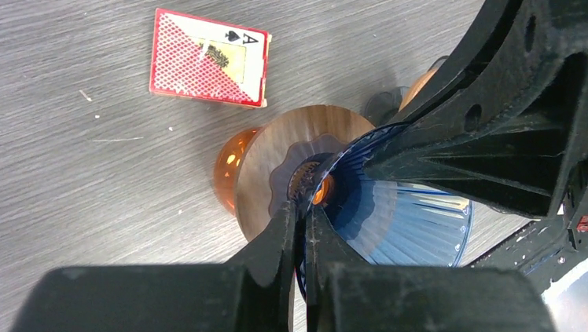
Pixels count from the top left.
Question: Report the depth value at the spot at pixel (321, 31). Give it in centimeters.
Answer: 33.4 centimeters

Question: What's the camera's distance to the blue wall located at (412, 213)? Give it in centimeters.
Answer: 18.2 centimeters

Question: i need the depth for the red-backed playing card located at (210, 56)
Give it in centimeters.
Answer: 28.1 centimeters

Question: Work out whether the wooden collar located at (266, 162) or the spot at pixel (564, 5) is the more distant one.
Answer: the wooden collar located at (266, 162)

Question: Is the spot at pixel (64, 145) further away from the camera than the spot at pixel (439, 206)?
Answer: yes

